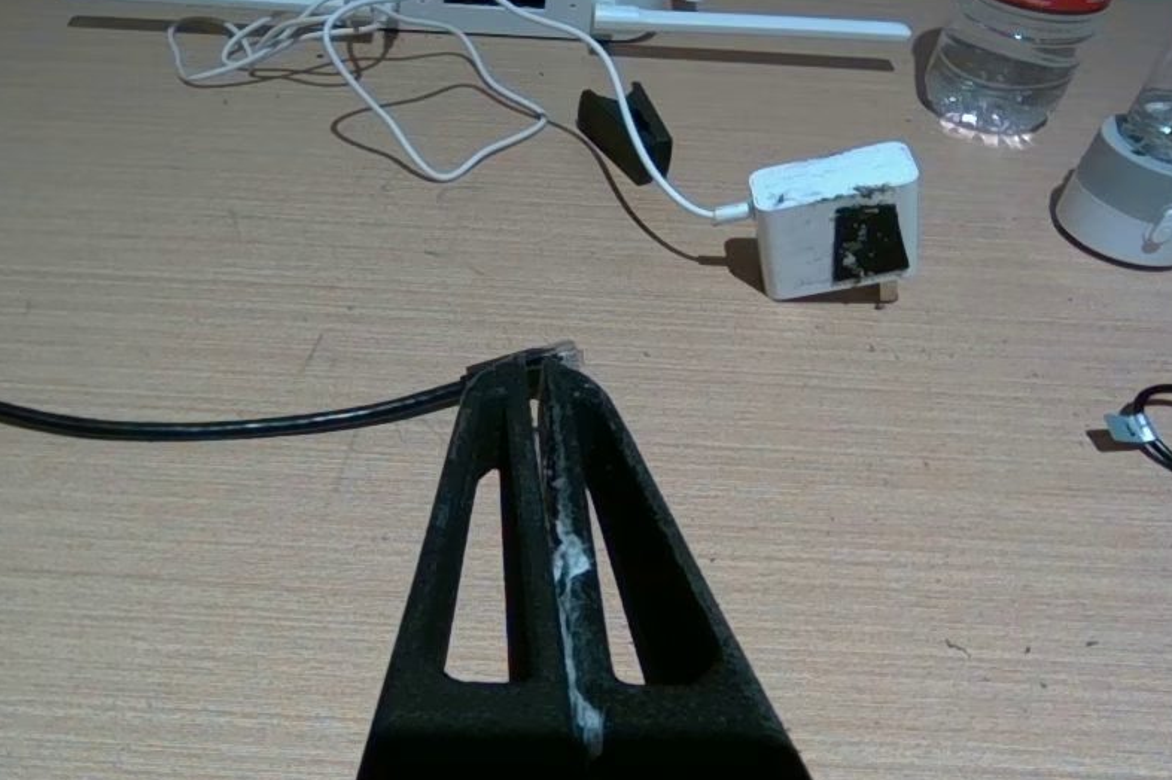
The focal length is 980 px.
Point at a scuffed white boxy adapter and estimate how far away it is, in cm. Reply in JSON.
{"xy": [836, 206], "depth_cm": 37.3}
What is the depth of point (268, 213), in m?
0.437
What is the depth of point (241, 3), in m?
0.547
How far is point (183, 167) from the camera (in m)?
0.462
